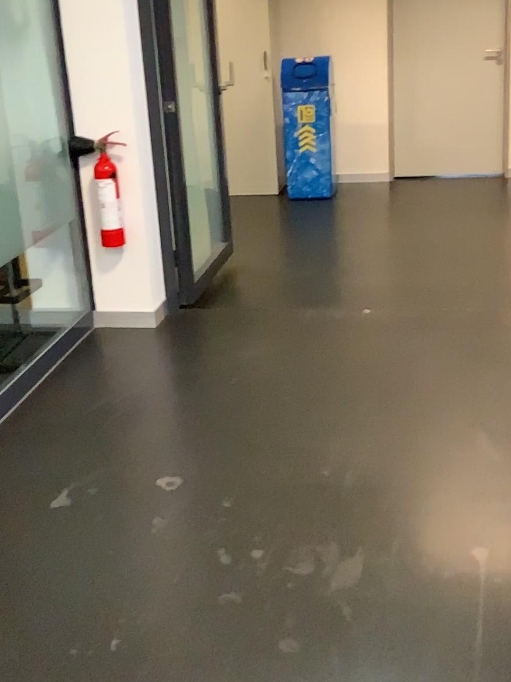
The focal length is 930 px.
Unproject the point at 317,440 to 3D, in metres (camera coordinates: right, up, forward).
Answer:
(0.21, -0.34, 3.23)

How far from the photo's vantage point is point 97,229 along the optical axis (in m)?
4.31

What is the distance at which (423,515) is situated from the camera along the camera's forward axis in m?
2.74

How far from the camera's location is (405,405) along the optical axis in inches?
135

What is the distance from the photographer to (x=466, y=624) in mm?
2275

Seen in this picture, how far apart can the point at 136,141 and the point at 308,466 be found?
183 cm

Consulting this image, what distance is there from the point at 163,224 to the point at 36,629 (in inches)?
94.4

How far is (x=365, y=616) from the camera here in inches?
91.7

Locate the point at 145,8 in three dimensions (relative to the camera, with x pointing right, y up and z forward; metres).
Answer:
(-0.49, 1.47, 4.04)

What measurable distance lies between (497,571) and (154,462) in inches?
47.3

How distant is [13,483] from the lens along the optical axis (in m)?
3.07

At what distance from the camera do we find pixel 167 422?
3.44 m

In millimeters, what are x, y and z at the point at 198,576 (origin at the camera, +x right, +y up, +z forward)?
(-152, -622, 2534)

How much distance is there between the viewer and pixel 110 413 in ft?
11.6

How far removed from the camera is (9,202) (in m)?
4.31
